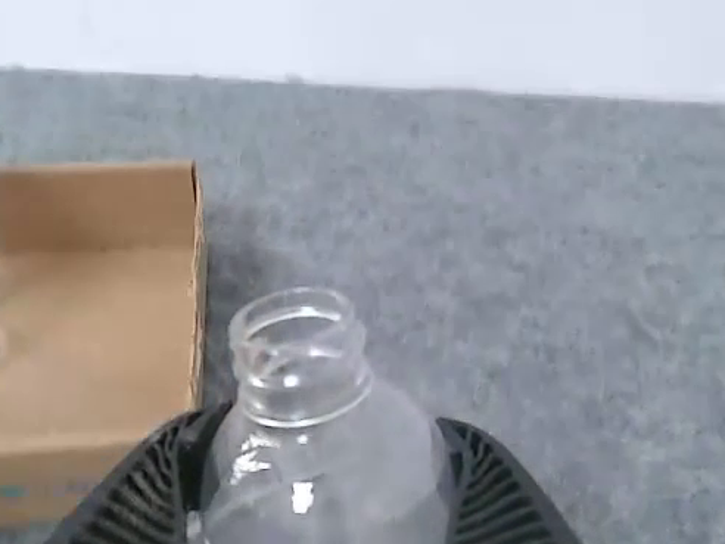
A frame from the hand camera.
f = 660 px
Operator: Pick the nearer of the spot at pixel 383,81 and the spot at pixel 575,273.
Robot: It's the spot at pixel 575,273.
Operator: Pick the nearer of the spot at pixel 392,221 and the box located at 55,310.
Robot: It's the box located at 55,310.
Operator: Pick the nearer of the spot at pixel 433,92 and the spot at pixel 628,276.
Robot: It's the spot at pixel 628,276.
Operator: Pick the nearer of the spot at pixel 684,453 and the spot at pixel 264,503.
Robot: It's the spot at pixel 264,503.
